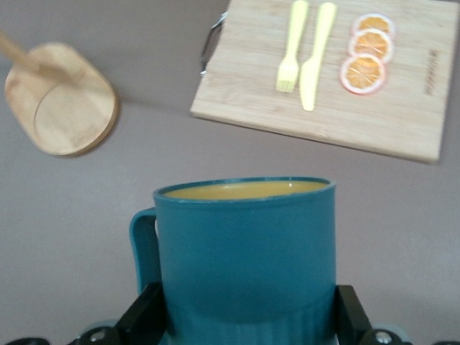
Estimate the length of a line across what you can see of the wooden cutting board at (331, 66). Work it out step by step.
Actual size: about 32.2 cm
Endpoints: (216, 49), (449, 84)
Apparent size = sqrt((449 - 216)^2 + (84 - 49)^2) = 236 px
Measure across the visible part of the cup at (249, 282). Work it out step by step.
Actual size: about 8.8 cm
Endpoints: (138, 284), (335, 281)
Apparent size = sqrt((335 - 138)^2 + (284 - 281)^2) = 197 px
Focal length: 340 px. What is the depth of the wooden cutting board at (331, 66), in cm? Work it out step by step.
Distance from the camera = focal length * actual size / apparent size = 340 * 32.2 / 236 = 46.4 cm
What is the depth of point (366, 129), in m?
0.428
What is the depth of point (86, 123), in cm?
49.3
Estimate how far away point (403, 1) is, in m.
0.478
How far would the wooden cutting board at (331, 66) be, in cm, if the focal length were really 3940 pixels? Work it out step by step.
Distance from the camera = focal length * actual size / apparent size = 3940 * 32.2 / 236 = 537.6 cm
